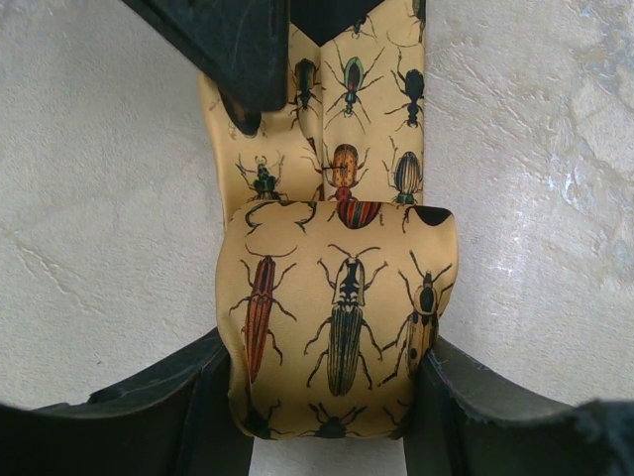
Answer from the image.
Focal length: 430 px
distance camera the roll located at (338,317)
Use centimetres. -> 9.6
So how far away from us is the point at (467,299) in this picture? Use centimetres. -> 15.3
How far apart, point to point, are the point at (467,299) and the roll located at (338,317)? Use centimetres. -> 7.6
